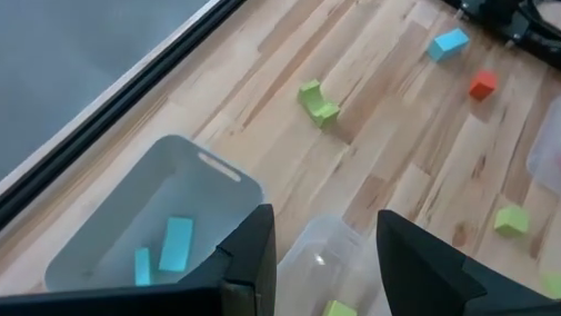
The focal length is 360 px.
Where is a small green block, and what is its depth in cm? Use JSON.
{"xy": [513, 217], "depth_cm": 49.5}
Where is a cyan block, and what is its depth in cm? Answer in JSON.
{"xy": [449, 43], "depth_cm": 59.9}
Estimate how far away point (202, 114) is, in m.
0.503
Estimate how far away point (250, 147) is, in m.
0.498
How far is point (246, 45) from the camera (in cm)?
56.1
